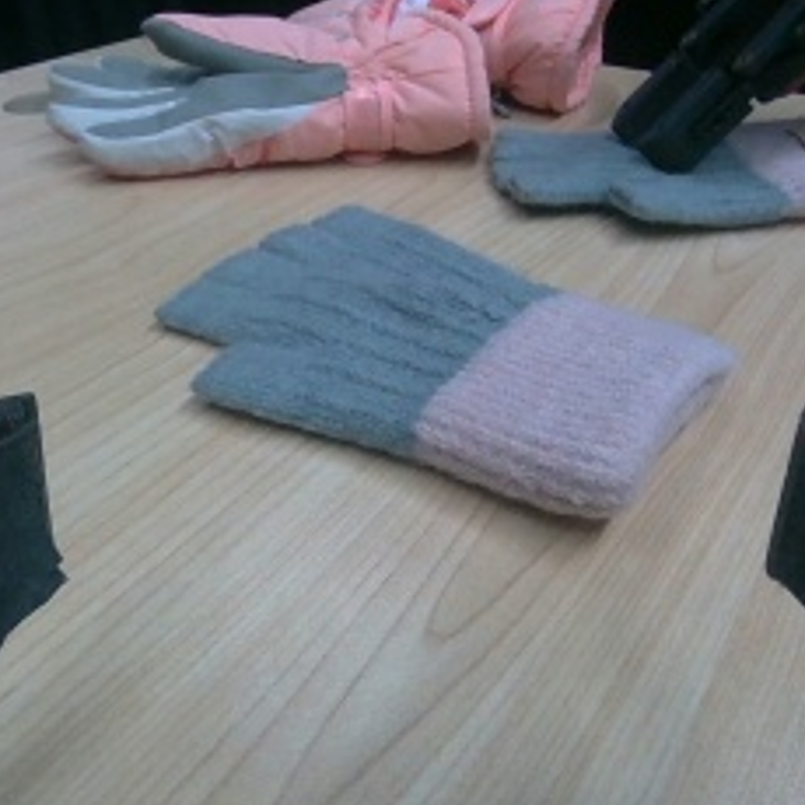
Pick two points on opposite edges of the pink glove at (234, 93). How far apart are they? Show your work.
Real size ≈ 21.2 cm
Opposite edges: (53, 96), (487, 90)
Apparent size = √((487 − 53)² + (96 − 90)²) = 434 px
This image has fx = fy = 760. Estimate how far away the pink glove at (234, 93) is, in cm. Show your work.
Depth = focal length × real size ÷ apparent size = 760 × 21.2 ÷ 434 = 37.1 cm
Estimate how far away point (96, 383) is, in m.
0.223
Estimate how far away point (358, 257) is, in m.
0.260
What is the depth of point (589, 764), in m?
0.130
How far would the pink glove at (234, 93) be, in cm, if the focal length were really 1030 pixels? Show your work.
Depth = focal length × real size ÷ apparent size = 1030 × 21.2 ÷ 434 = 50.3 cm
